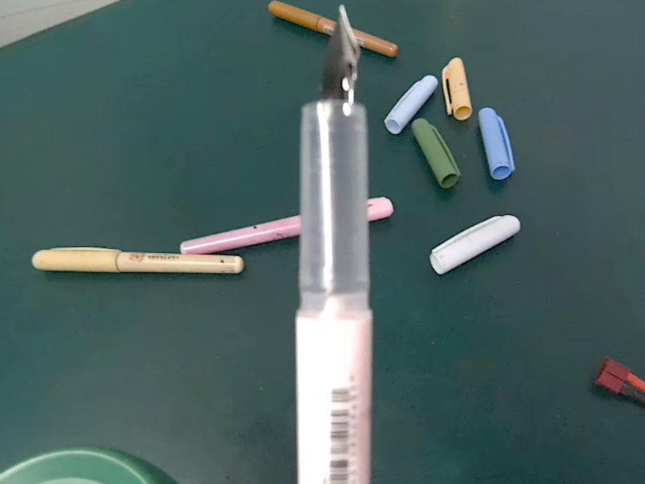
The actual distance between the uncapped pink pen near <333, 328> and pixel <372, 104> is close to 33.7 centimeters.
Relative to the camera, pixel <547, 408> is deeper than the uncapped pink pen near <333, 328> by 16.7 centimeters.
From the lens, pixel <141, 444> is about 25.6 centimeters away.
